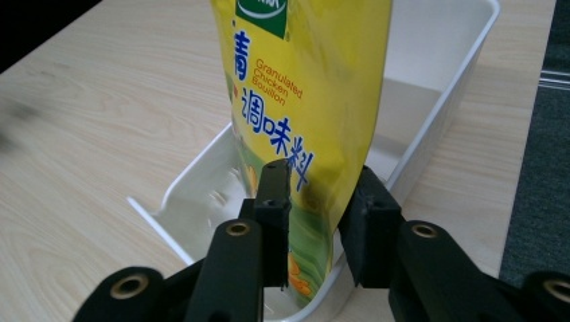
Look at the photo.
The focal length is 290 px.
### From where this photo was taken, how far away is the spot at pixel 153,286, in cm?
5.6 cm.

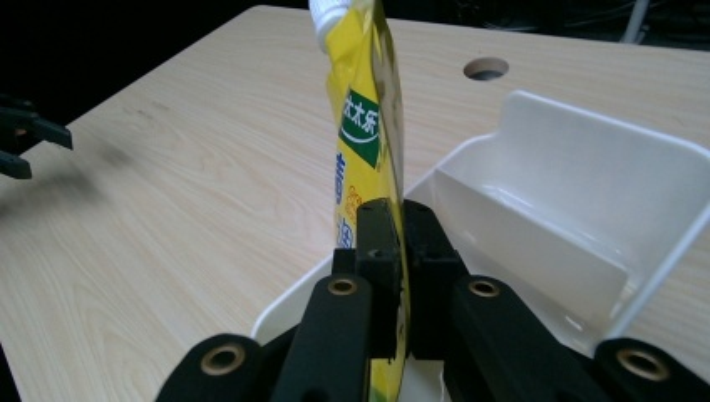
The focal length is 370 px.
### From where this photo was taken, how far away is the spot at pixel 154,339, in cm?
29.0 cm.

